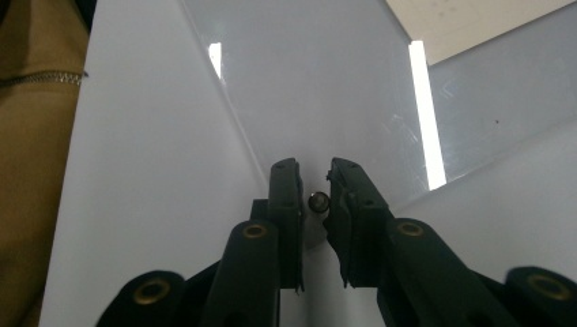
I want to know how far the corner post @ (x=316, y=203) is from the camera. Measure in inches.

Maybe 4 inches.

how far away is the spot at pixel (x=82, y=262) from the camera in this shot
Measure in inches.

5 inches or so.

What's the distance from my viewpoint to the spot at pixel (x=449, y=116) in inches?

Looks like 5 inches.

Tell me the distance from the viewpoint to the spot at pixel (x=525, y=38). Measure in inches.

It's roughly 5 inches from the lens.

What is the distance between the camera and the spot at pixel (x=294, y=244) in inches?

Estimated at 3 inches.

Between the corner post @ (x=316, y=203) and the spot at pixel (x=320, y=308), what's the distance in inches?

That's roughly 2 inches.

